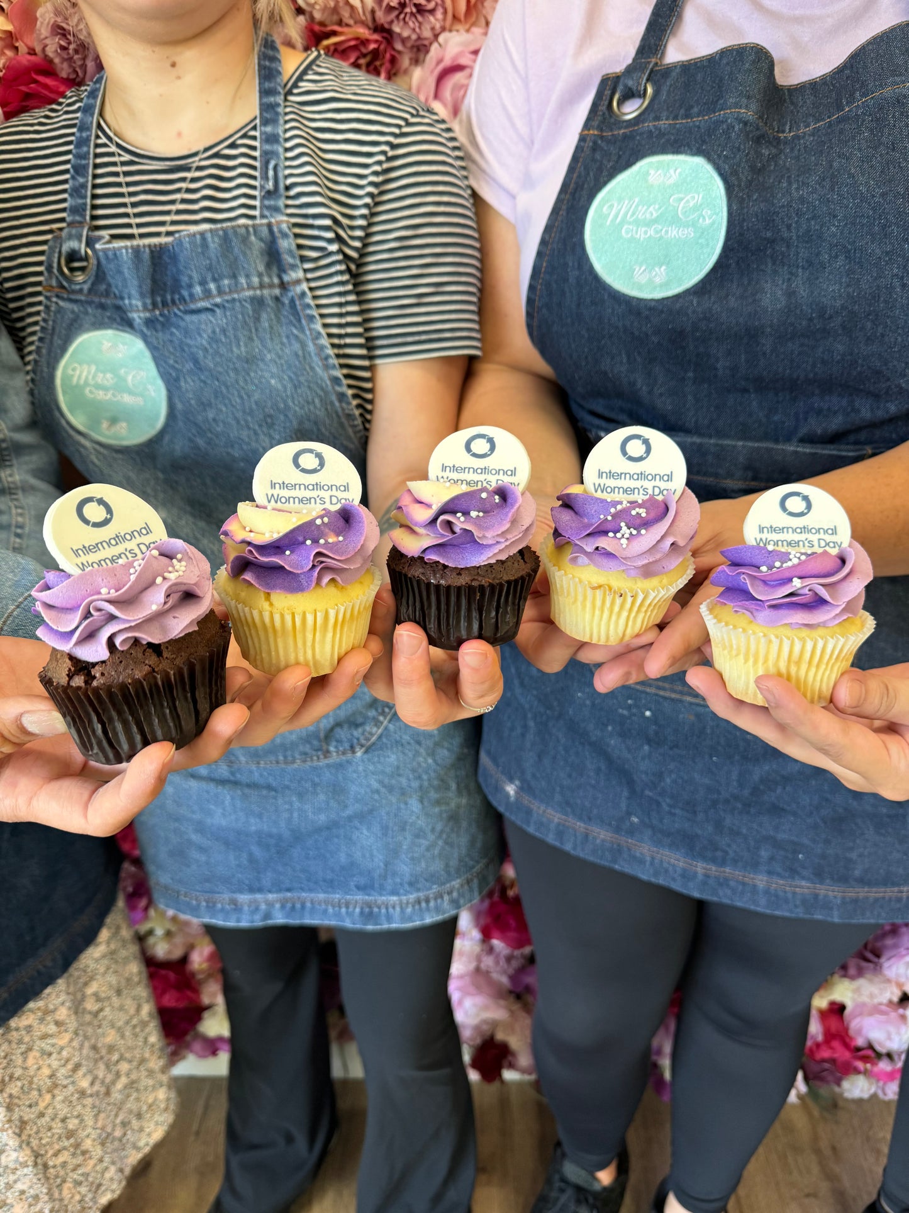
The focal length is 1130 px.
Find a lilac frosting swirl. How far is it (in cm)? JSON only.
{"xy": [125, 602], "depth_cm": 42.4}
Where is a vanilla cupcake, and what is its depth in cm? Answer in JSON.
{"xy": [298, 583], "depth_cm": 47.0}
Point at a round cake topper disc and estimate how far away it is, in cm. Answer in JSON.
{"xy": [99, 528], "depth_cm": 43.7}
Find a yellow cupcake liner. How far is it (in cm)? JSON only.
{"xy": [782, 656], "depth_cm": 48.5}
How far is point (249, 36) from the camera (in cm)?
55.0
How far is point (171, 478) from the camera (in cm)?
57.9
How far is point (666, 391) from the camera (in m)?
0.541
